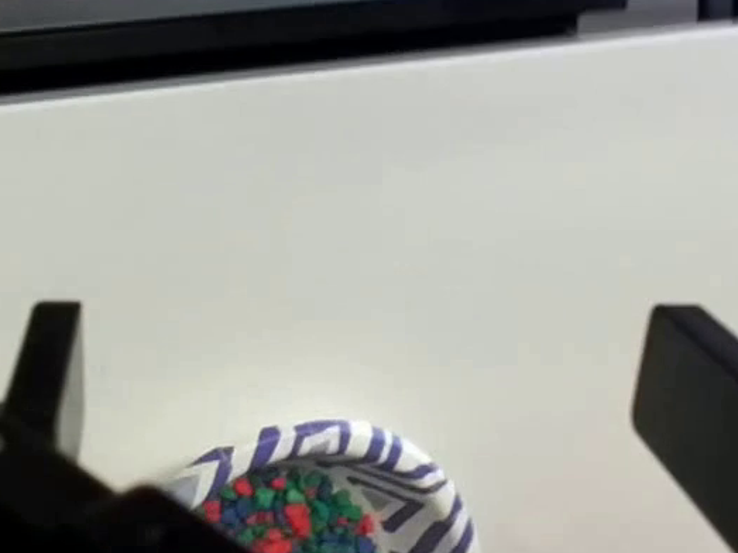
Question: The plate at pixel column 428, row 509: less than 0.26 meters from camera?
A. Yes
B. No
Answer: B

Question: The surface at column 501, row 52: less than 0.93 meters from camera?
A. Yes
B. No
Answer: A

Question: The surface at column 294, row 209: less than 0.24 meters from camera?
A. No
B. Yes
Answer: A

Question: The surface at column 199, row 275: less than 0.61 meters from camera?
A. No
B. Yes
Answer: B

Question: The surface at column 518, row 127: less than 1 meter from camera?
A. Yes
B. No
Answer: A

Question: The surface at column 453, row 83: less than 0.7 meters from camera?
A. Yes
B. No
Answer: A

